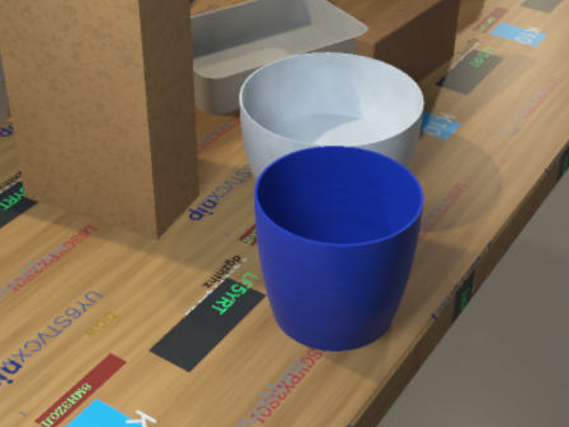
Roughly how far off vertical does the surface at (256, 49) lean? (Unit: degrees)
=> 90°
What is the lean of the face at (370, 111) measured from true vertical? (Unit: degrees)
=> 11°
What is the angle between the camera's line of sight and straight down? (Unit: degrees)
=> 53°
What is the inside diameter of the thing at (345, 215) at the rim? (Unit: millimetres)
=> 82mm
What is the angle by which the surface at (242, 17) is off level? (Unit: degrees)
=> 90°
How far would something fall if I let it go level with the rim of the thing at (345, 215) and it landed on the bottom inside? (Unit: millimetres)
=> 76mm
